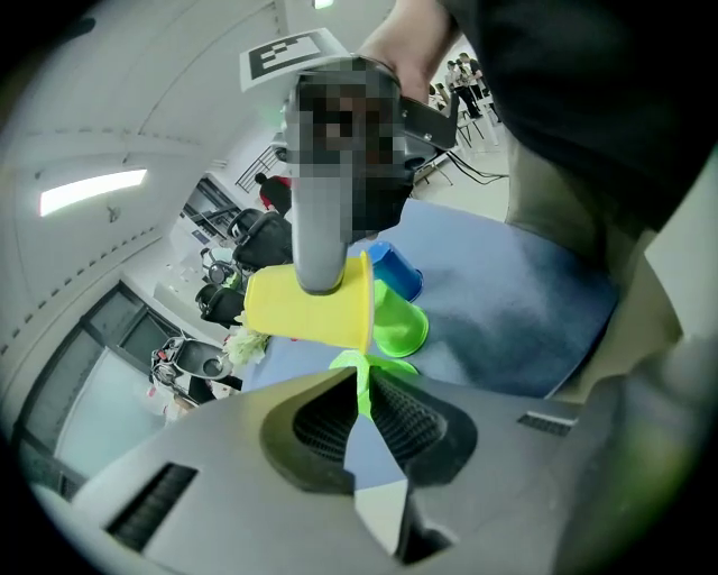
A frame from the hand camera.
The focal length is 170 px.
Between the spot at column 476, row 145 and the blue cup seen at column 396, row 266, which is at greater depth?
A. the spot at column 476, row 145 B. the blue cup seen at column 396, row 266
A
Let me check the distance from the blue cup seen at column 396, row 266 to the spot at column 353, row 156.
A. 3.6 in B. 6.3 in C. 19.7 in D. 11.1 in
B
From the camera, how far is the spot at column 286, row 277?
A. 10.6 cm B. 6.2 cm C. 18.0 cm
A
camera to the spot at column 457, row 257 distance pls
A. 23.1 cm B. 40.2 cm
A
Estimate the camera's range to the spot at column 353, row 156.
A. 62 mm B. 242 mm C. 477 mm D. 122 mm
A
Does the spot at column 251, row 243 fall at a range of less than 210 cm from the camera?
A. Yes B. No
A
